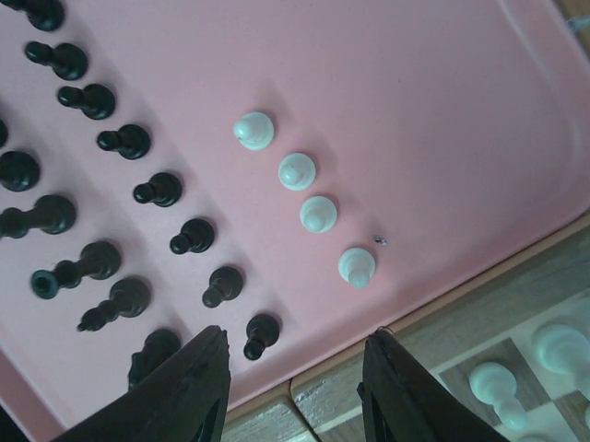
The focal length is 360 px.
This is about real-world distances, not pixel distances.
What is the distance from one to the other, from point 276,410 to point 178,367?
0.335ft

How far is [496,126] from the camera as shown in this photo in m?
0.141

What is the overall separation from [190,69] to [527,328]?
170mm

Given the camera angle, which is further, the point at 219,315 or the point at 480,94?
the point at 219,315

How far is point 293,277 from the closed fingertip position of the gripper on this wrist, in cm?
7.0

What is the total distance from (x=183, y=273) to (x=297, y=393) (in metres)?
0.075

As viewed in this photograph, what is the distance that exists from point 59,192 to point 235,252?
9.2 cm

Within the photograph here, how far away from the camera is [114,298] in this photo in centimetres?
16.7

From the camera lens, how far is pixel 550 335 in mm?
130

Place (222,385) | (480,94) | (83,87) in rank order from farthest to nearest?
(83,87), (480,94), (222,385)

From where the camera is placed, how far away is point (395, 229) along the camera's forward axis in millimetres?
154

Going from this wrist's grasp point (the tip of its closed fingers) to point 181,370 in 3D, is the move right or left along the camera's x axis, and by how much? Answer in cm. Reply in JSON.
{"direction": "left", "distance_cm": 2.3}

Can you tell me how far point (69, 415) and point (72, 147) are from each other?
0.478ft

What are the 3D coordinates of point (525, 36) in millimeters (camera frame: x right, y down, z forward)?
(86, -69, 133)

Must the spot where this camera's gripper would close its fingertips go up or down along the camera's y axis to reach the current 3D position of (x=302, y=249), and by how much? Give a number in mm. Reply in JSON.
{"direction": "up", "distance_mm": 21}

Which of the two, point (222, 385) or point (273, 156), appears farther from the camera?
point (273, 156)

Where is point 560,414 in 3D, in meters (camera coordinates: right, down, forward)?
(0.101, 0.074, 0.136)

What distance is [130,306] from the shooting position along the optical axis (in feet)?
0.557

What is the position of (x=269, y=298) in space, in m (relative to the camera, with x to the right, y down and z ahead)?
(-0.012, 0.037, 0.168)

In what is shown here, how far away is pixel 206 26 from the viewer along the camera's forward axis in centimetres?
15.1

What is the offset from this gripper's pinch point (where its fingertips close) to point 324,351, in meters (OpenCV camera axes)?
(0.012, 0.024, 0.064)

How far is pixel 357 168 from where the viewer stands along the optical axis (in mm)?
152

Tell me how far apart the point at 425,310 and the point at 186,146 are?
0.123 m

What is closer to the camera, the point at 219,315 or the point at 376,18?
the point at 376,18

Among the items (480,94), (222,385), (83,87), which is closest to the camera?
(222,385)

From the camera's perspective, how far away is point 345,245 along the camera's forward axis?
0.521ft

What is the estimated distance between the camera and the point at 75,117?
0.166m
